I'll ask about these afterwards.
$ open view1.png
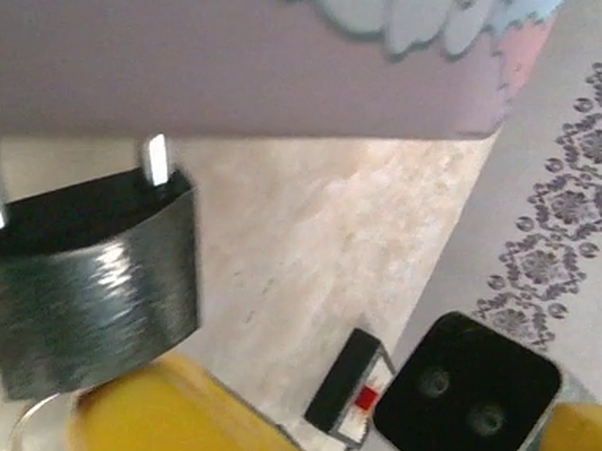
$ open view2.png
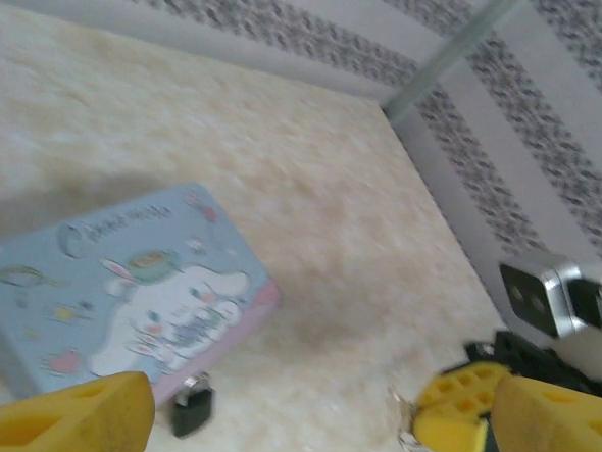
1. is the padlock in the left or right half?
left
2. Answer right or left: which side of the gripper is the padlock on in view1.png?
left
